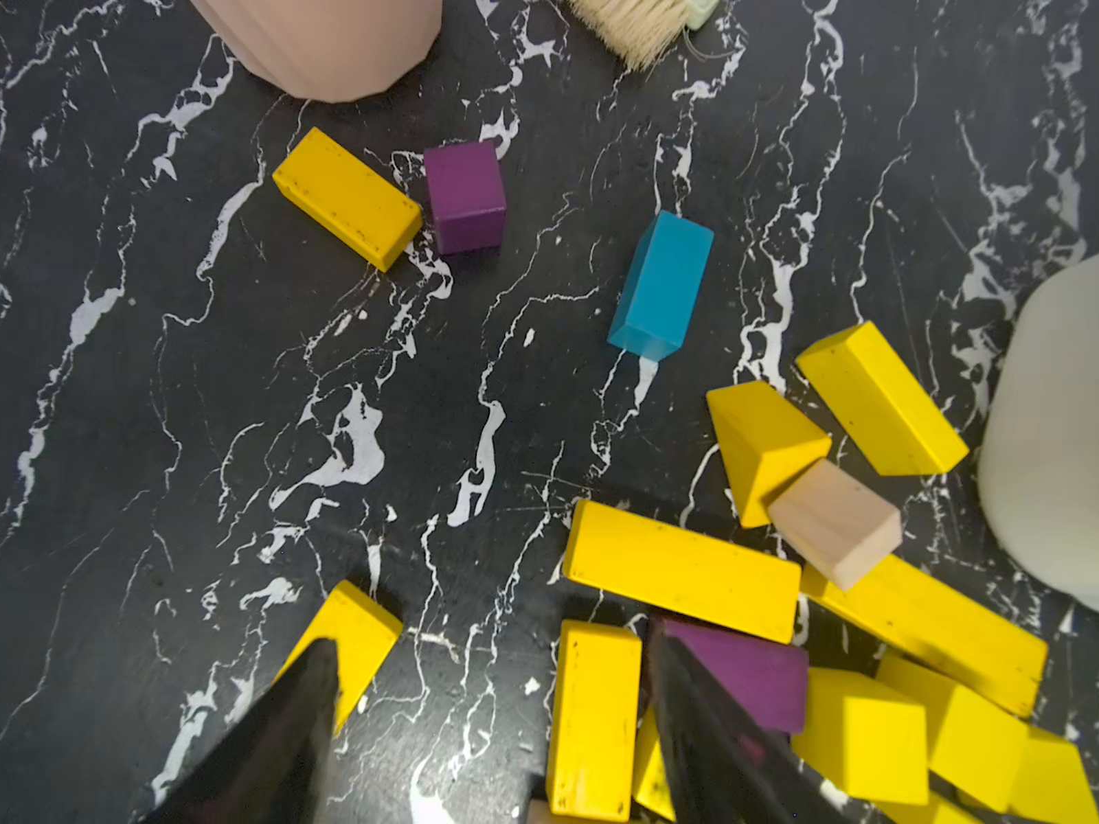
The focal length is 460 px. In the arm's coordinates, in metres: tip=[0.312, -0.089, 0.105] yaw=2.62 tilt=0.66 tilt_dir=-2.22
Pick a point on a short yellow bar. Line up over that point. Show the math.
Short yellow bar: pixel (596, 719)
Where the gripper would land: (476, 578)
Offset right in the image ≈ 0.045 m
Offset up in the image ≈ -0.046 m
Image right, in the arm's axes = (cos(yaw), sin(yaw)) = (cos(2.62), sin(2.62)) = (-0.867, 0.498)
Image up, in the arm's axes = (-sin(yaw), cos(yaw)) = (-0.498, -0.867)
Move = offset right × image right + offset up × image up = 0.045 × (-0.867, 0.498) + (-0.046) × (-0.498, -0.867) = (-0.016, 0.062) m
Goal = tip + move = (0.312, -0.089) + (-0.016, 0.062) = (0.296, -0.027) m
Length of the move = √((-0.016)² + 0.062²) = 0.064 m
Already lined up (within 0.02 m)? 0.064 ≥ 0.02, so no
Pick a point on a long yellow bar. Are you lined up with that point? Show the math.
Long yellow bar: pixel (682, 571)
Where the gripper would land: (476, 578)
Offset right in the image ≈ 0.080 m
Offset up in the image ≈ 0.003 m
Image right, in the arm's axes = (cos(yaw), sin(yaw)) = (cos(2.62), sin(2.62)) = (-0.867, 0.498)
Image up, in the arm's axes = (-sin(yaw), cos(yaw)) = (-0.498, -0.867)
Move = offset right × image right + offset up × image up = 0.080 × (-0.867, 0.498) + 0.003 × (-0.498, -0.867) = (-0.071, 0.037) m
Goal = tip + move = (0.312, -0.089) + (-0.071, 0.037) = (0.241, -0.052) m
Length of the move = √((-0.071)² + 0.037²) = 0.080 m
Lined up (within 0.02 m)? 0.080 ≥ 0.02, so no
